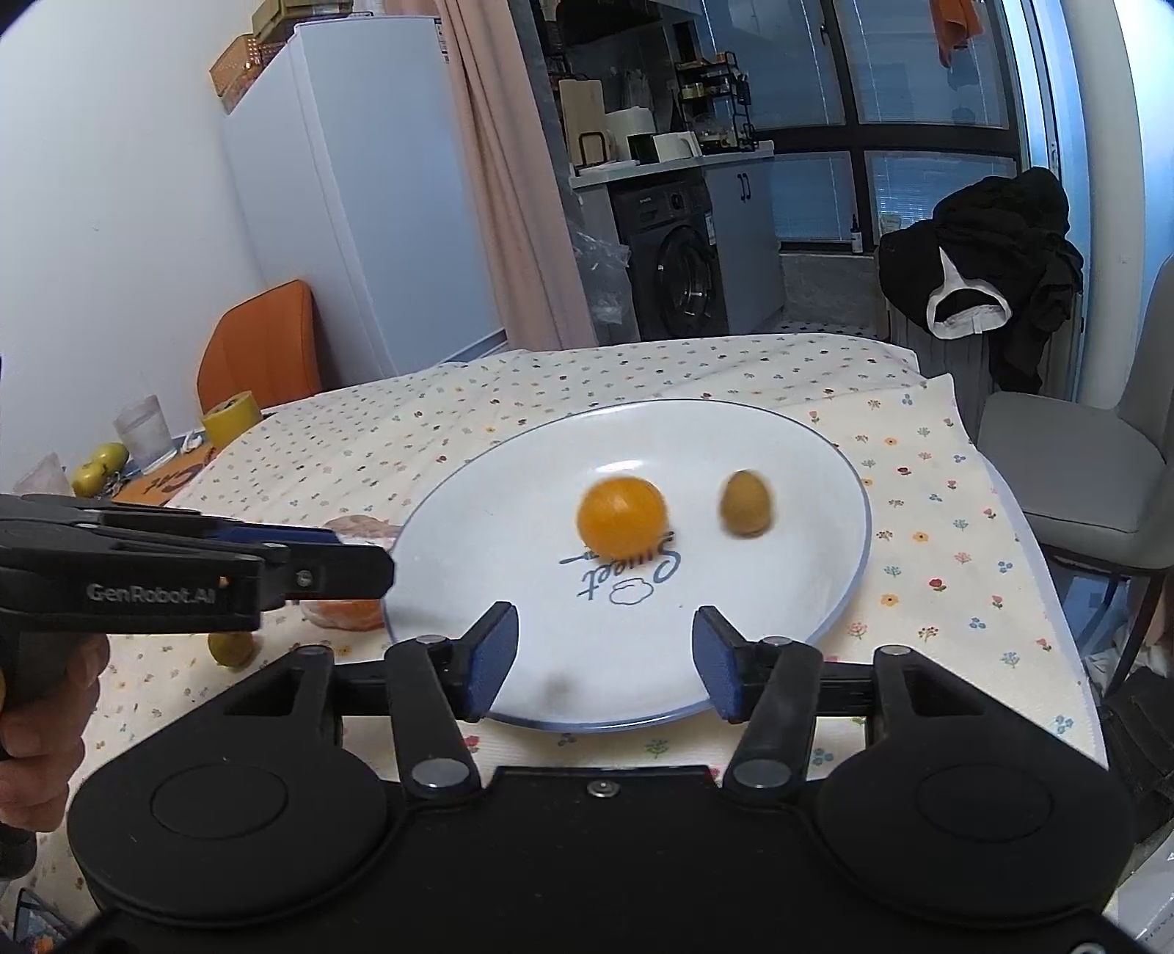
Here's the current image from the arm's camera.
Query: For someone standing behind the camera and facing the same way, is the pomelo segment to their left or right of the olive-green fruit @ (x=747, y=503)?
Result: Left.
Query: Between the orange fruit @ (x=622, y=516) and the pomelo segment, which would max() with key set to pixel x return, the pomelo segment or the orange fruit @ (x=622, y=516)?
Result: The orange fruit.
